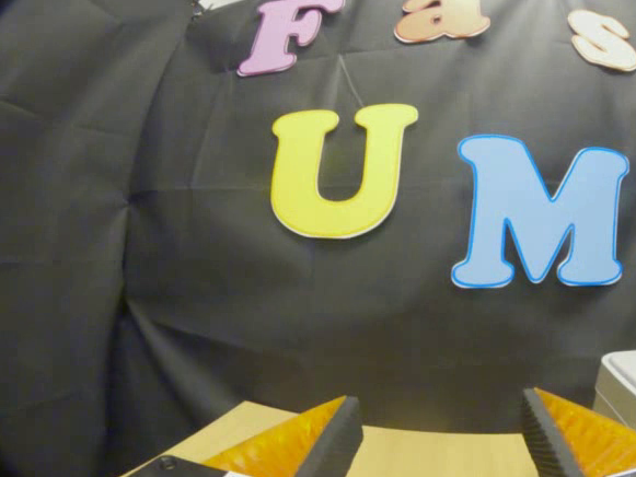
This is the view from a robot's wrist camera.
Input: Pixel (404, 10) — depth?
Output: Looks like 75.0 cm.
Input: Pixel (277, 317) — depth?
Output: Looks like 79.4 cm.
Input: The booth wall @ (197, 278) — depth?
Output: Looks like 87.8 cm.
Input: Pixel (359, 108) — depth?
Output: Looks like 75.6 cm.
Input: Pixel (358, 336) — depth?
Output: Looks like 72.7 cm.
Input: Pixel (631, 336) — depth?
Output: Looks like 50.8 cm.
